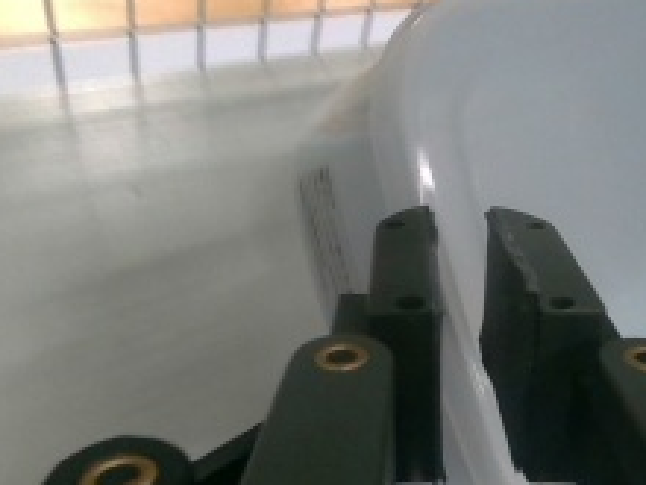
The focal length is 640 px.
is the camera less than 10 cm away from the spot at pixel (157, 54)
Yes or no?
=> no
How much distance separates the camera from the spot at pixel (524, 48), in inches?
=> 5.5 in
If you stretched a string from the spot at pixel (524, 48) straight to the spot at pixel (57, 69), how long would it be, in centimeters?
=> 17.6 cm
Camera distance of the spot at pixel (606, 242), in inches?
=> 5.7 in
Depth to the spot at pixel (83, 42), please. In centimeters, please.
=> 26.7 cm
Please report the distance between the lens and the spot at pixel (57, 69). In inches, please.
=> 9.7 in
